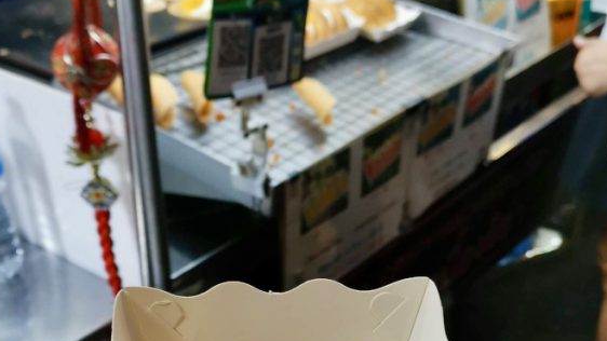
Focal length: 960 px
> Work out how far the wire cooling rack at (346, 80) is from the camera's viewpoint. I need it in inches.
56.0
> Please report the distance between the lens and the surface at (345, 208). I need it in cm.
125.6
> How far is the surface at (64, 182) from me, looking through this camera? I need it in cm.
114.4
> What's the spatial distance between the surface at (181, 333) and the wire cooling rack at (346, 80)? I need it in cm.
74.9
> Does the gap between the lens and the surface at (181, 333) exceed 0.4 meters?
Yes.
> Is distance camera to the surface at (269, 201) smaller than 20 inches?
No.
